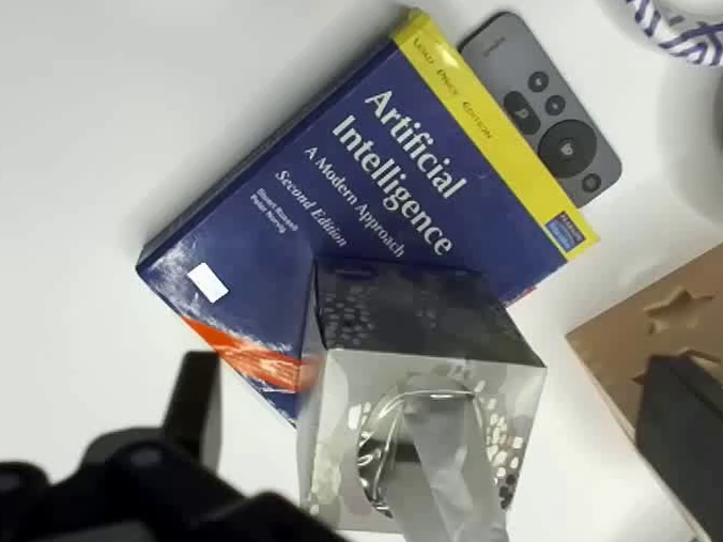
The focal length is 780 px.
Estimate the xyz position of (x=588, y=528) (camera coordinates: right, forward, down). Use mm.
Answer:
(189, 676, 217)

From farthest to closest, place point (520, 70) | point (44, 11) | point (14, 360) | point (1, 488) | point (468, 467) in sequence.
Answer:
point (14, 360) → point (520, 70) → point (44, 11) → point (468, 467) → point (1, 488)

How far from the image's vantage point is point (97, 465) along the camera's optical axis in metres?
0.111

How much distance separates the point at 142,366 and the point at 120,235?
0.104m

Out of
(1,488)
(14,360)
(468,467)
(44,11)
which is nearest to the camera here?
(1,488)

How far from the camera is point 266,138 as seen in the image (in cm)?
51.0

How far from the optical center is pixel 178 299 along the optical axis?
1.658 feet

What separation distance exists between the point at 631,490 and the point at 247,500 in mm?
633

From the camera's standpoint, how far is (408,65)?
46.7cm

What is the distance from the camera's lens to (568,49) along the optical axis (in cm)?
51.8

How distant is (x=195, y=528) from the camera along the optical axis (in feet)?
0.300

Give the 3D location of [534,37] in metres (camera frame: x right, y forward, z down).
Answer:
(0.106, 0.506, -0.145)

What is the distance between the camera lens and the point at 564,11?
1.665 ft

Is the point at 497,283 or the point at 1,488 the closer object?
the point at 1,488

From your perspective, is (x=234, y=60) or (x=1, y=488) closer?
(x=1, y=488)

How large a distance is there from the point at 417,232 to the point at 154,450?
40.4 cm

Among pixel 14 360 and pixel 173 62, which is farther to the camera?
pixel 14 360

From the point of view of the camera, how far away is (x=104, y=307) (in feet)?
1.799

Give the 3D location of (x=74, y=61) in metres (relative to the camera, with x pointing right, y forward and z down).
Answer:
(-0.181, 0.481, -0.132)

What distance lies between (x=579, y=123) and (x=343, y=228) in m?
0.169

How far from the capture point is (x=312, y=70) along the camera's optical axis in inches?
19.75

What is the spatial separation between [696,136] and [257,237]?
0.985 feet

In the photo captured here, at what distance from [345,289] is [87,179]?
196mm
